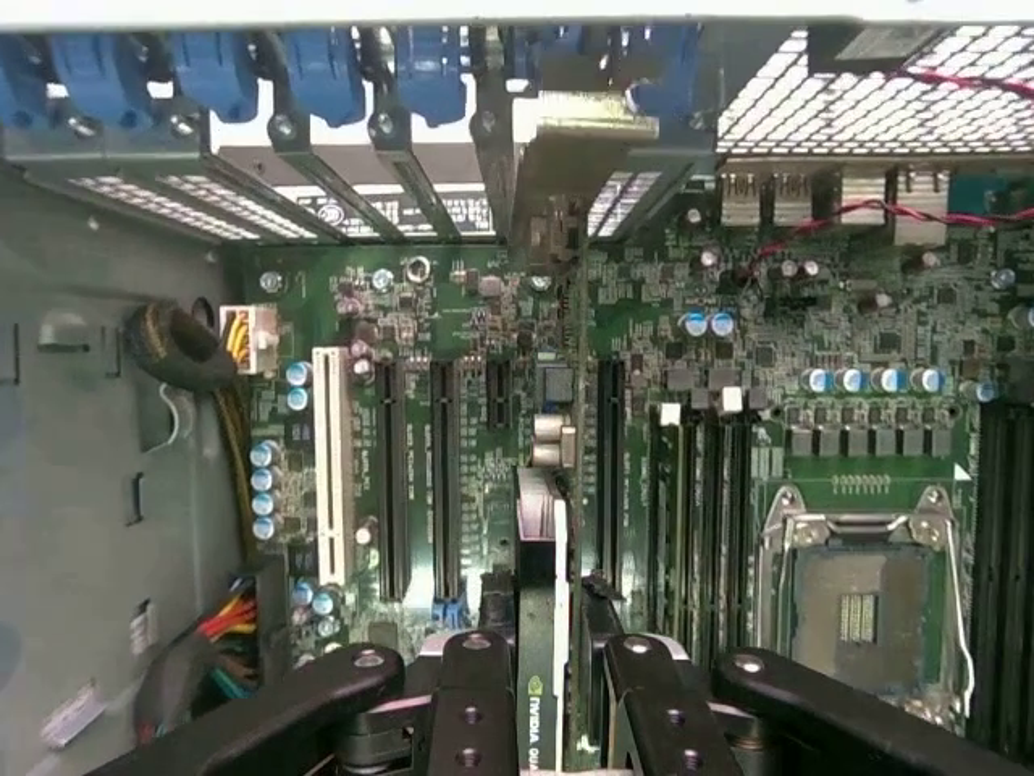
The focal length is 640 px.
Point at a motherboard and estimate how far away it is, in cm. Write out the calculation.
Position in the image: (748, 416)
Opposite edges: (252, 454), (978, 475)
Span in pixels = sqrt((978 - 252)**2 + (475 - 454)**2) = 726 px
Actual span ~ 27.3 cm
Distance = focal length * actual span / span in pixels = 640 * 27.3 / 726 = 24.1 cm
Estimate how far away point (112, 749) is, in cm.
17.1
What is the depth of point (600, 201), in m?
0.171
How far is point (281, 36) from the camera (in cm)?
11.1
